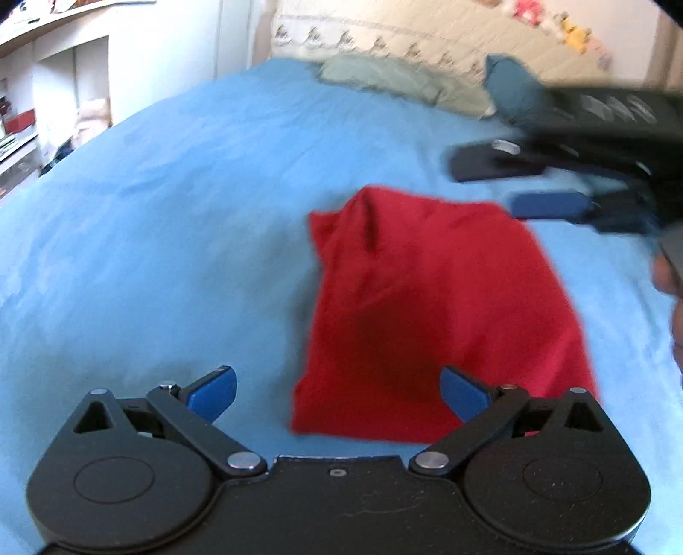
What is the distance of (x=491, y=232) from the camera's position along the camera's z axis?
1.068 ft

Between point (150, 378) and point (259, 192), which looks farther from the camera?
point (259, 192)

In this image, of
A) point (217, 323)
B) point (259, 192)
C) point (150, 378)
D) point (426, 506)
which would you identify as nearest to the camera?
point (426, 506)

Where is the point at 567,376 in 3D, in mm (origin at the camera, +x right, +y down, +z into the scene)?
(180, 62, 193)

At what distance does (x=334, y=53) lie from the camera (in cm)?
115.9

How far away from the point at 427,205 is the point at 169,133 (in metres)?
0.384

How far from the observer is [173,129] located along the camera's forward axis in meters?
0.397

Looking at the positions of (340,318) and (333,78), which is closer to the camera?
(340,318)

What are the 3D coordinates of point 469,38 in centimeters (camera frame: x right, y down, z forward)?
(63.2, -122.4, 103.1)

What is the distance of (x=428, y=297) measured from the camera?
0.231 metres

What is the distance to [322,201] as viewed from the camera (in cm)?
31.5

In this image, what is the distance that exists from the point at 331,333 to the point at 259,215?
0.472 feet

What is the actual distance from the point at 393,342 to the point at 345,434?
0.067m

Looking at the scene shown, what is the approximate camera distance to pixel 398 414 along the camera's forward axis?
0.568 feet

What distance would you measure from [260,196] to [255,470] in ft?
0.946

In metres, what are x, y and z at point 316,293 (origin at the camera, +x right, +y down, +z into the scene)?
(-0.014, -0.003, 0.229)

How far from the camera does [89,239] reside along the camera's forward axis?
8.62 inches

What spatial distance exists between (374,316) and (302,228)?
11.4 centimetres

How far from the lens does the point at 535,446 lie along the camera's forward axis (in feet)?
0.188

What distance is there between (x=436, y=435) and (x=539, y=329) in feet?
0.430

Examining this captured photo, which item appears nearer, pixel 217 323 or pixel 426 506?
pixel 426 506

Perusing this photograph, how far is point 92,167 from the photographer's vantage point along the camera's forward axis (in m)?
0.291

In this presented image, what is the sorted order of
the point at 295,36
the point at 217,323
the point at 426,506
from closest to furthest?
1. the point at 426,506
2. the point at 217,323
3. the point at 295,36
